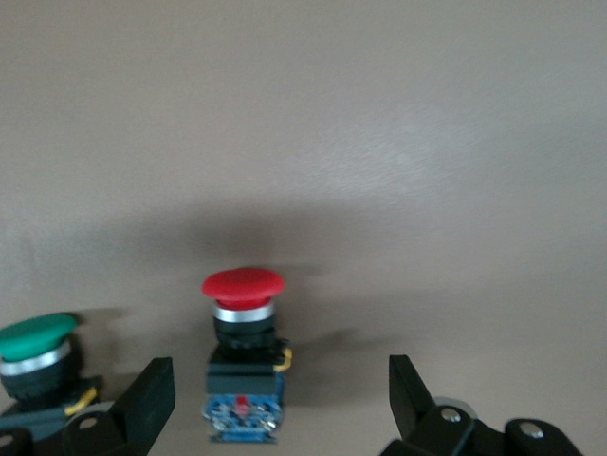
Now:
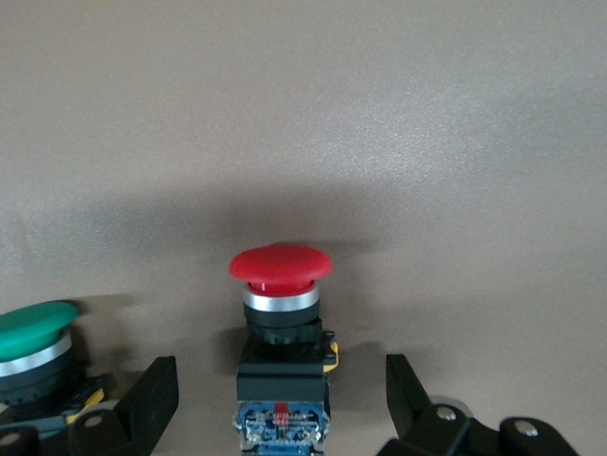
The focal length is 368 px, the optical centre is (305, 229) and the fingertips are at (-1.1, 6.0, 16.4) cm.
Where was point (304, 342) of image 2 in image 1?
[261, 347]
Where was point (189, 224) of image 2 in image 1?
[171, 250]
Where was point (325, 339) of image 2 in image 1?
[278, 345]
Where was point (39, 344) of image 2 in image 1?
[44, 348]
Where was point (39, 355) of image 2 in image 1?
[44, 358]
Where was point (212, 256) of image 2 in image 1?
[190, 276]
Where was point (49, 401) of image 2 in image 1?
[51, 396]
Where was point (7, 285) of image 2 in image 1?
[16, 299]
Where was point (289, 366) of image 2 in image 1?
[249, 366]
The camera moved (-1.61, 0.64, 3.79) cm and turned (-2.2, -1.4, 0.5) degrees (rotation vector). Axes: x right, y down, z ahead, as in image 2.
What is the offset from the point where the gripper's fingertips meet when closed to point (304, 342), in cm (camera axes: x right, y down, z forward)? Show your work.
Match in image 1: (261, 347)
Lens distortion: small
With the camera's turn undone = (261, 347) rotated by (2.2, 1.4, -0.5) degrees = (272, 332)
Shift in x = 272 - 304 = -32 px
Pixels from centre = 272 - 305 = -33 px
Depth = (focal length × move right - pixels from centre × move ahead) / shift = (368 × (-1.61) - (-33) × 3.79) / (-32) = (-592.48 - (-125.07)) / (-32) = -467.41 / (-32) = 14.6 cm
Right of the camera = (x - centre x) × depth / focal length = (304 - 305) × 14.6 / 368 = 0.0 cm
Down from the camera = (y - centre y) × depth / focal length = (342 - 229) × 14.6 / 368 = 4.5 cm
Offset = (right, down, depth) - fingertips = (0.0, 4.5, 14.6) - (-1.1, 6.0, 16.4) = (1.1, -1.5, -1.8) cm
Is that point where the fingertips would close? maybe
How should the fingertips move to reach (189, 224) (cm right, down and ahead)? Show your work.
Match in image 1: (171, 250)
Lens distortion: small
With the camera's turn undone = (171, 250) rotated by (2.2, 1.4, -0.5) degrees = (181, 237)
Shift in y = 237 - 224 = 13 px
Pixels from centre = 237 - 229 = 8 px
Depth = (focal length × move down - pixels from centre × move ahead) / shift = (368 × 0.64 - 8 × 3.79) / 13 = (235.52 - 30.32) / 13 = 205.2 / 13 = 15.8 cm
Right of the camera = (x - centre x) × depth / focal length = (189 - 305) × 15.8 / 368 = -5.0 cm
Down from the camera = (y - centre y) × depth / focal length = (224 - 229) × 15.8 / 368 = -0.2 cm
Offset = (right, down, depth) - fingertips = (-5.0, -0.2, 15.8) - (-1.1, 6.0, 16.4) = (-3.9, -6.2, -0.6) cm
Is that point where the fingertips would close? no
